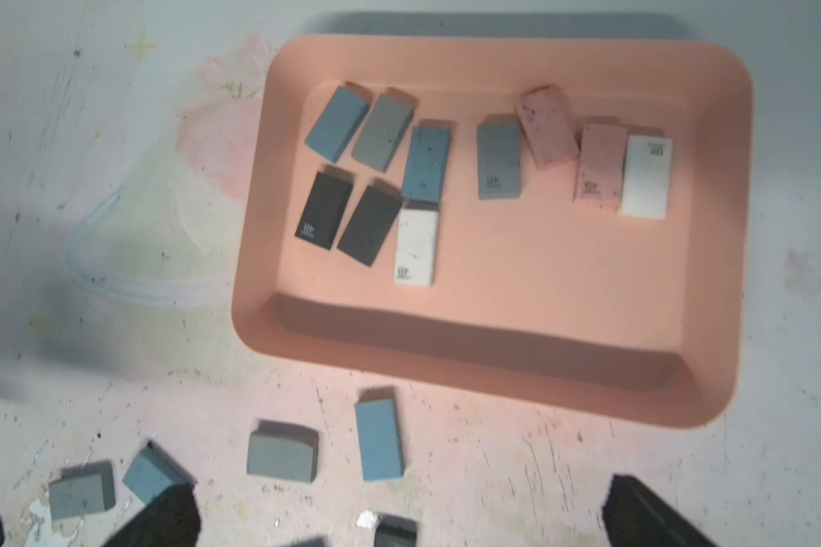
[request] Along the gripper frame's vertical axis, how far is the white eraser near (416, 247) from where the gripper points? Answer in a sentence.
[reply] For the arm to point straight at the white eraser near (416, 247), its up/down shift in the gripper's own frame is 30 mm down.
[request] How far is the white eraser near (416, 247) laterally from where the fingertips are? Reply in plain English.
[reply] Roughly 16 mm to the right for the white eraser near (416, 247).
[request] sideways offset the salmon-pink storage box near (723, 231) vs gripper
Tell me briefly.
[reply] 178 mm to the right, more or less.
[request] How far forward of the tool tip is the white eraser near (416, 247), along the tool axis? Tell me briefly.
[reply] Looks like 183 mm.
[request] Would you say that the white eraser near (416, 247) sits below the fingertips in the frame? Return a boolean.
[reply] False.
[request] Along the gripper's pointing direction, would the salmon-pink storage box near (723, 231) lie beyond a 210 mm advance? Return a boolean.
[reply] False
